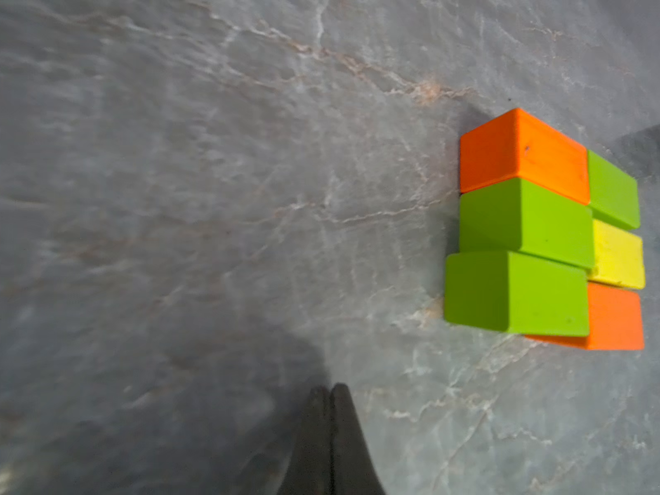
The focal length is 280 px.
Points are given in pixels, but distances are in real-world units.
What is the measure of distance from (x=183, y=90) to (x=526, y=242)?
0.137 m

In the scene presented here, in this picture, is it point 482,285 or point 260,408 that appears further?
point 482,285

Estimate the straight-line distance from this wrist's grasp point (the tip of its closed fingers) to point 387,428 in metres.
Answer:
0.035

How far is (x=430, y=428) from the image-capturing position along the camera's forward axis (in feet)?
0.399

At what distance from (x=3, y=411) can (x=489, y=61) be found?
0.803 feet

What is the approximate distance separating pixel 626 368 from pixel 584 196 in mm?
157

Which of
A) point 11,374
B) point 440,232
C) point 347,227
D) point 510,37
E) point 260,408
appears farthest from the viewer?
point 510,37

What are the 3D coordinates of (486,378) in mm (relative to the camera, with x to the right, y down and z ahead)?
(77, 60, 141)

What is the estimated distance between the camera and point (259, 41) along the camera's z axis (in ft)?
0.333

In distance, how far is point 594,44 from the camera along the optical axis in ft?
0.792

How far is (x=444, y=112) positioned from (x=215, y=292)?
135mm

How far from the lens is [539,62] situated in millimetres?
195

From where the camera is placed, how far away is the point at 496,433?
0.141 metres

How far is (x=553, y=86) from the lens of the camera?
201 millimetres

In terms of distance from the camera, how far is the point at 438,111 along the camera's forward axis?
14.2 cm

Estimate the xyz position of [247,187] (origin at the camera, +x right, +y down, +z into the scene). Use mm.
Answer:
(-28, -19, 95)

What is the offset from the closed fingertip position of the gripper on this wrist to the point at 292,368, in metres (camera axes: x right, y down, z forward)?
(-0.010, -0.010, 0.001)

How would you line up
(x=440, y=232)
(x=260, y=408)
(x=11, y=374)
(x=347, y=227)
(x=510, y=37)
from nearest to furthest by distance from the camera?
(x=11, y=374)
(x=260, y=408)
(x=347, y=227)
(x=440, y=232)
(x=510, y=37)

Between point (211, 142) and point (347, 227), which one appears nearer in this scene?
point (211, 142)

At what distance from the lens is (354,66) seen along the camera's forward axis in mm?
120

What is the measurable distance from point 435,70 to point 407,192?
0.067m

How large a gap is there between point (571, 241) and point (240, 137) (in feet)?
0.492

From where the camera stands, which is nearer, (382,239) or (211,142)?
(211,142)

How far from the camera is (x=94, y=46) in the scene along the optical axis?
78 mm

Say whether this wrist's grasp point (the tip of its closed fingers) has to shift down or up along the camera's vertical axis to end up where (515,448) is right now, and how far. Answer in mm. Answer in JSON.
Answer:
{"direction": "down", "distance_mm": 47}

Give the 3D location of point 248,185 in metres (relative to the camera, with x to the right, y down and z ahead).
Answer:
(-0.028, -0.020, 0.095)

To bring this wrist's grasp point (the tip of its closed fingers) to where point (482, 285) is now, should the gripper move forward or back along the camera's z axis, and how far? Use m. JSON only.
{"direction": "forward", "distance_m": 0.020}
